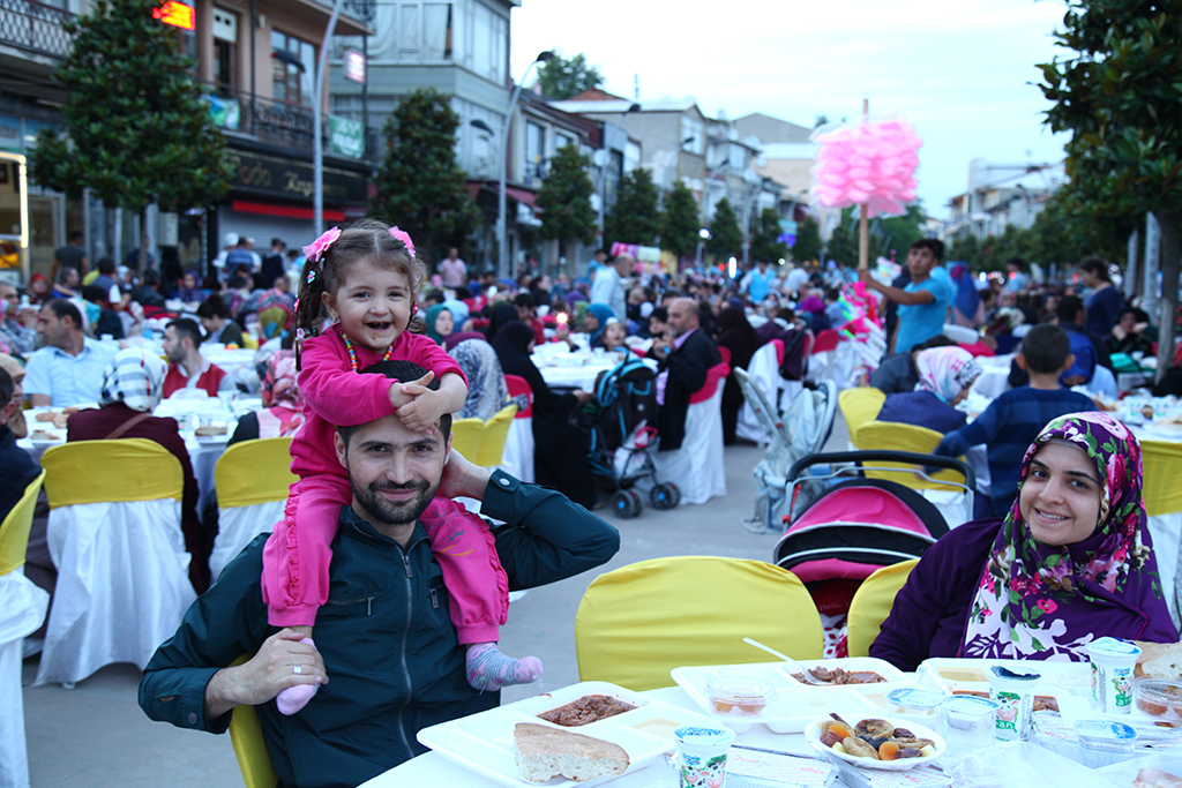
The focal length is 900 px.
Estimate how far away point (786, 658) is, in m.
2.294
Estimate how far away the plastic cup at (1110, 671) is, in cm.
199.9
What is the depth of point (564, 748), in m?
1.683
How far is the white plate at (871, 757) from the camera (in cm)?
169.8
